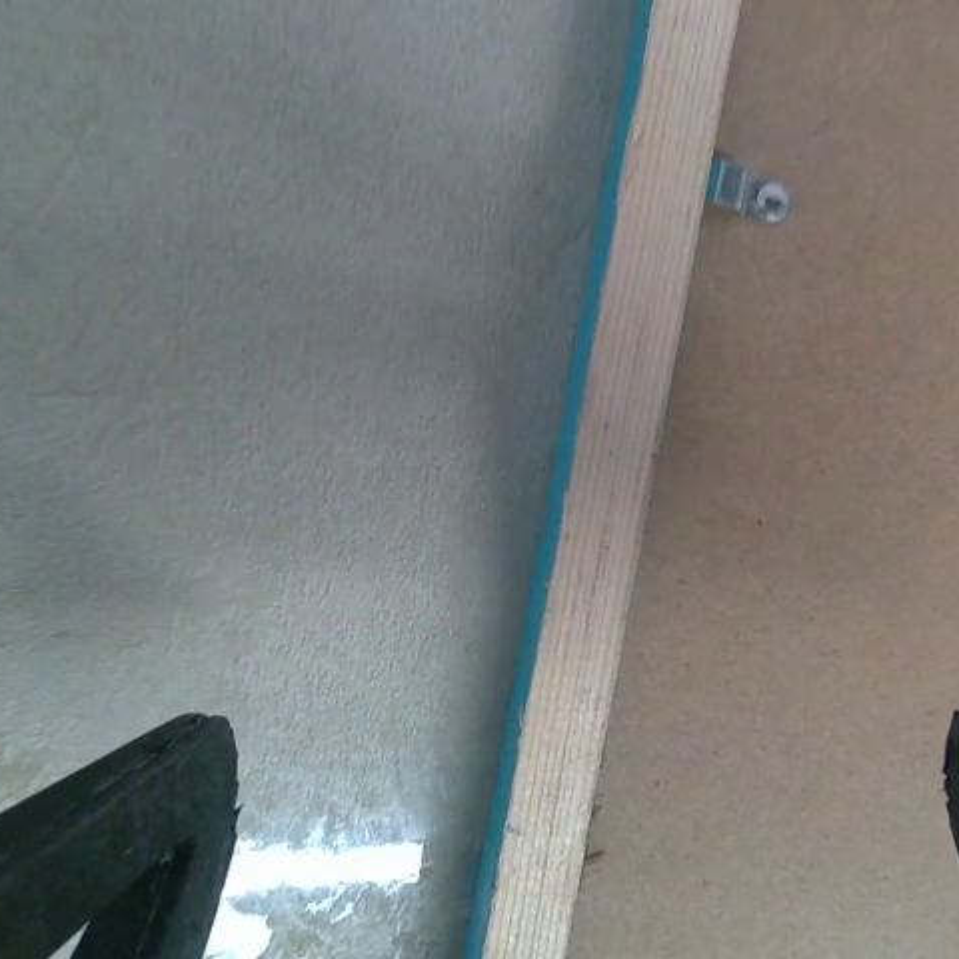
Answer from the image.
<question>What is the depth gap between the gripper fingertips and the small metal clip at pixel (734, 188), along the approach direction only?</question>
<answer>Approx. 9.2 cm.</answer>
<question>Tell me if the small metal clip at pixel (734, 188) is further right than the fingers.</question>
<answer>Yes.</answer>
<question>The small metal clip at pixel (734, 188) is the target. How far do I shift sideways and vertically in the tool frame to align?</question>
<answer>Right: 2.8 cm, up: 5.8 cm.</answer>
